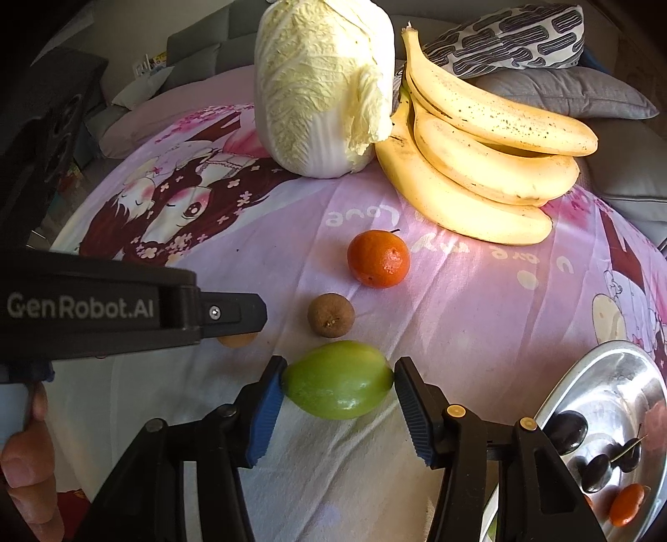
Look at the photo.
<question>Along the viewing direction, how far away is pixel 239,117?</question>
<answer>333 millimetres</answer>
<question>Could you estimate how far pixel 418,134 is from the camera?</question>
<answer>152 millimetres</answer>
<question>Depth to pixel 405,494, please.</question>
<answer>99 millimetres</answer>
